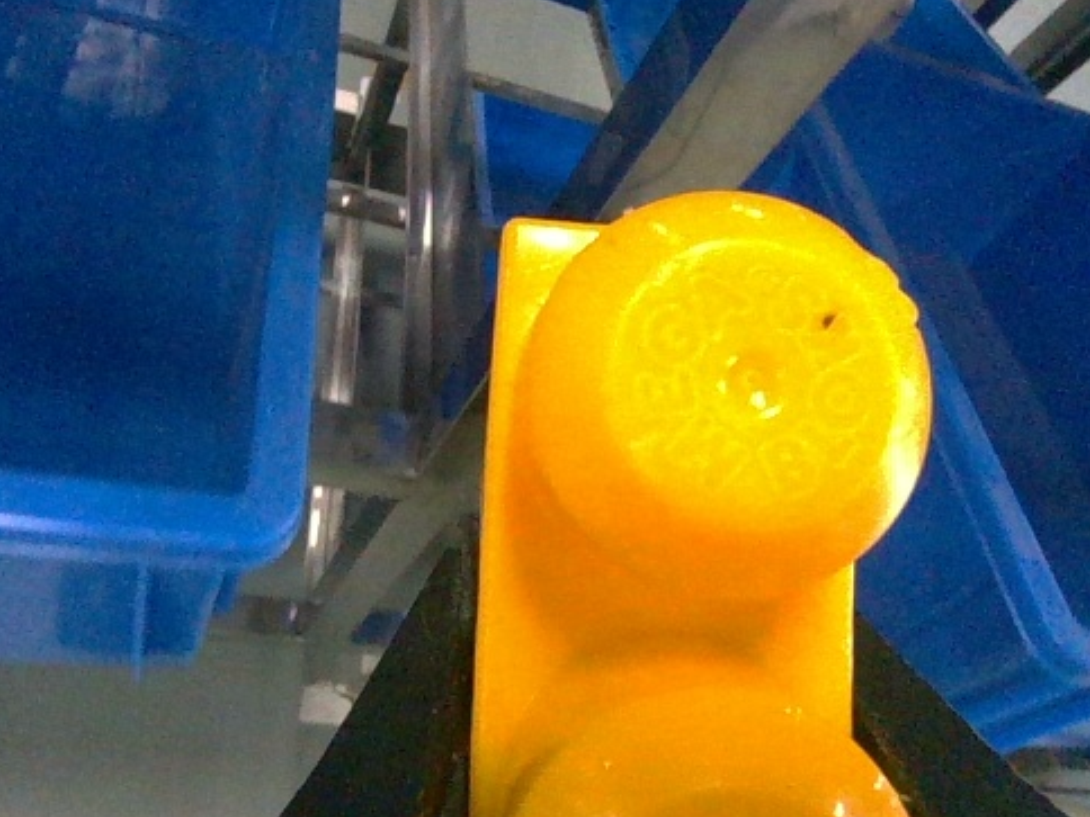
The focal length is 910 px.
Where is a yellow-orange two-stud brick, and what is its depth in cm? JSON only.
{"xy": [692, 563], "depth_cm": 6.3}
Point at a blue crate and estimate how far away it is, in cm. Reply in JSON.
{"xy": [41, 203], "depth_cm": 50.3}
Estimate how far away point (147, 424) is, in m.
0.450
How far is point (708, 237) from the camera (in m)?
0.064
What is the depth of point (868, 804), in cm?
6.0
